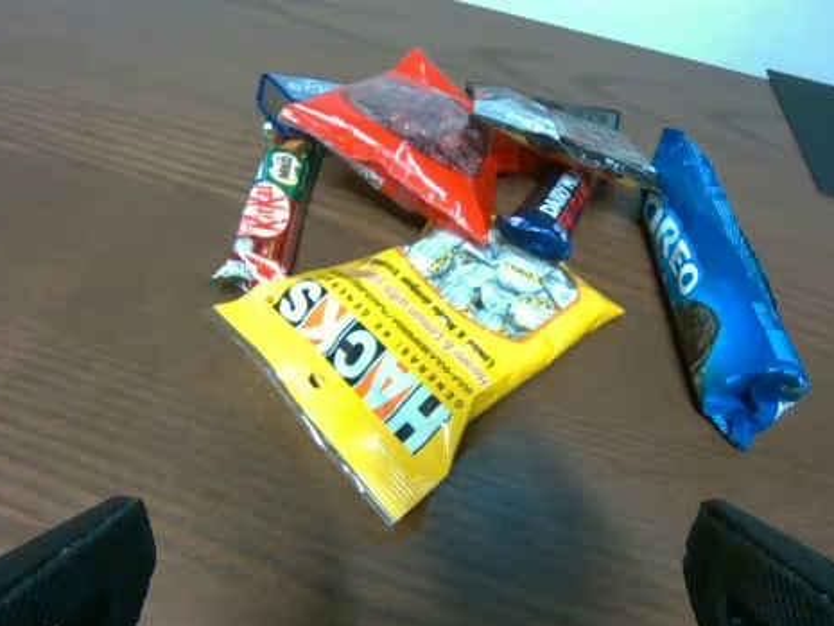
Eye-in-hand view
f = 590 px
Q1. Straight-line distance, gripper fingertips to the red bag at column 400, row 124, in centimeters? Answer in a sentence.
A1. Right now, the red bag at column 400, row 124 is 23.4 centimeters from the gripper tips.

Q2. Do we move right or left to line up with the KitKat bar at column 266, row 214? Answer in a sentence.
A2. Relative to my fingers, the KitKat bar at column 266, row 214 is on my left.

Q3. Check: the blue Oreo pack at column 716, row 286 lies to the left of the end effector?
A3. no

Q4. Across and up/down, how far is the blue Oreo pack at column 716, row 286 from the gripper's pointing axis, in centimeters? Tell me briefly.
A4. The gripper should go 14.3 centimeters right and 3.3 centimeters down.

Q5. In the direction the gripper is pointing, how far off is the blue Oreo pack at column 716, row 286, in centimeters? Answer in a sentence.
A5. The along-axis distance from the fingertips to the blue Oreo pack at column 716, row 286 works out to 18.5 centimeters.

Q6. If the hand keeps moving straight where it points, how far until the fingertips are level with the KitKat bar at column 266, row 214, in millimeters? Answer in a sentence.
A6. Along where the gripper points, the separation between its tips and the KitKat bar at column 266, row 214 is 208 millimeters.

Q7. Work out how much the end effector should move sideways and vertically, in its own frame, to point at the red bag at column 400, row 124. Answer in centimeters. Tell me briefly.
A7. You'd move 0.7 centimeters left and 3.4 centimeters up.

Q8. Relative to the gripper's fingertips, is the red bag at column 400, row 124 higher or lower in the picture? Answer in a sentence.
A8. The red bag at column 400, row 124 is higher in the picture.

